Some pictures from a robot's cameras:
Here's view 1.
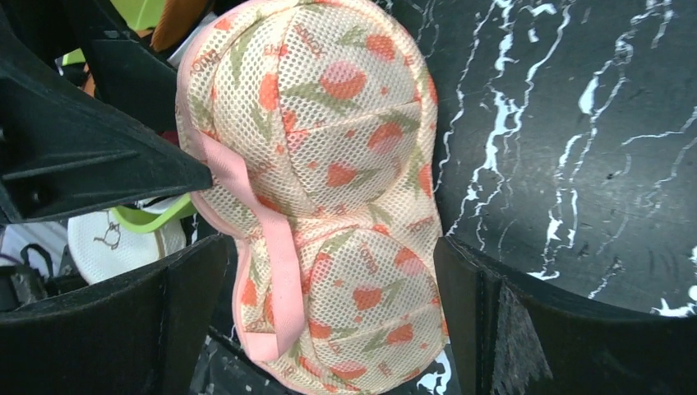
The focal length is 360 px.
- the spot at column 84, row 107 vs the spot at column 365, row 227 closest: spot at column 84, row 107
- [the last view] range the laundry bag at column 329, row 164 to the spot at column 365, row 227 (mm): 49
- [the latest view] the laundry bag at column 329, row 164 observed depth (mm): 212
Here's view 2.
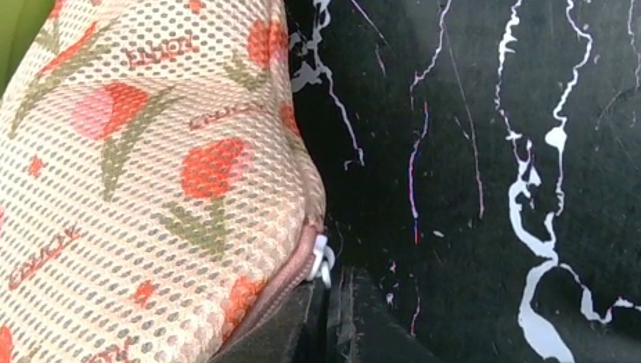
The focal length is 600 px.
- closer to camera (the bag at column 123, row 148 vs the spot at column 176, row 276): spot at column 176, row 276
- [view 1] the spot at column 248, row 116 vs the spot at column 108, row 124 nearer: spot at column 108, row 124
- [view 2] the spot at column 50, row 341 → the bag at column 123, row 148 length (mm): 51
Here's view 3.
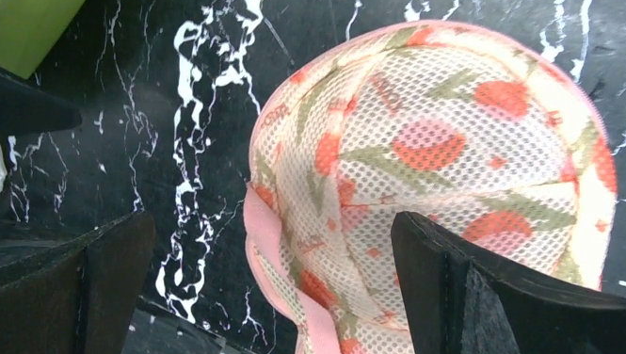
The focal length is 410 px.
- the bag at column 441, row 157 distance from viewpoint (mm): 174
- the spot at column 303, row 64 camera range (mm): 227
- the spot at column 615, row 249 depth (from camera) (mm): 203
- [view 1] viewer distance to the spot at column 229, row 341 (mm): 408
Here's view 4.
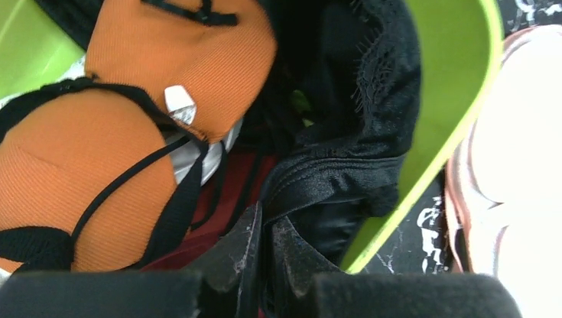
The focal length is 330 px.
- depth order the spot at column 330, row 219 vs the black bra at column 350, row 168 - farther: spot at column 330, row 219
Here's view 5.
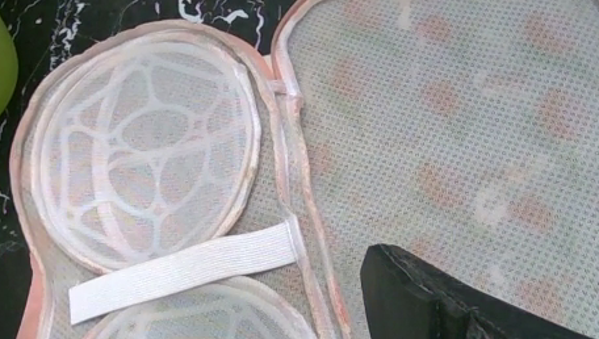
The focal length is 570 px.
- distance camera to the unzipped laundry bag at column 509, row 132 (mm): 313
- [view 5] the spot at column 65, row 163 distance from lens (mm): 337
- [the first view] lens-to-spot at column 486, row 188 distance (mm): 289
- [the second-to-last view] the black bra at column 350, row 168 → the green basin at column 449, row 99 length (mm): 147
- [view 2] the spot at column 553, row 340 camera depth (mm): 202
